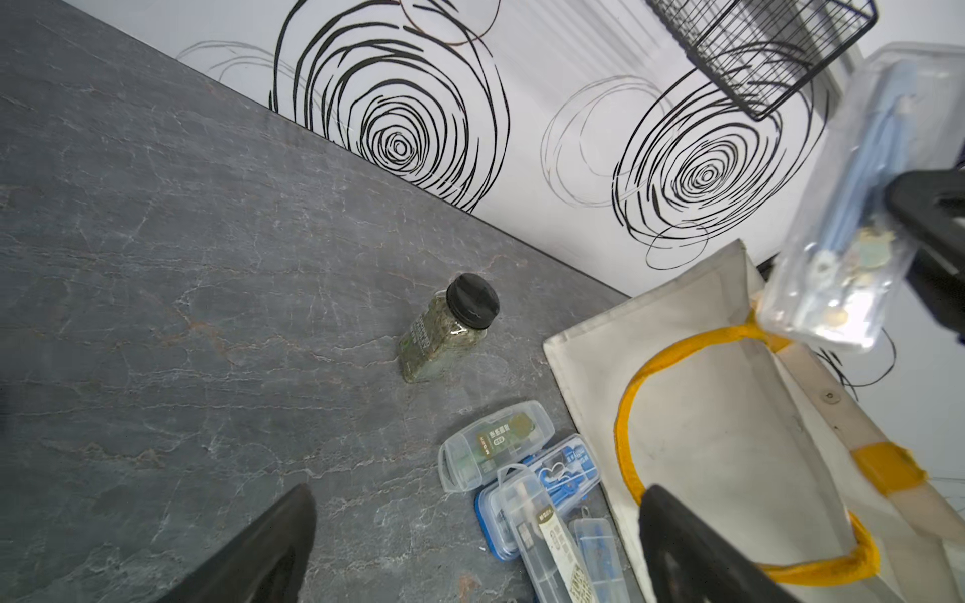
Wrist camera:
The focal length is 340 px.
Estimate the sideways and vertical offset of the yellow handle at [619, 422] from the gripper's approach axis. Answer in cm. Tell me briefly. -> It's 14.7 centimeters to the right and 17.5 centimeters down.
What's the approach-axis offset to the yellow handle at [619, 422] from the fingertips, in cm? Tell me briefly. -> Close to 20.1 centimeters.
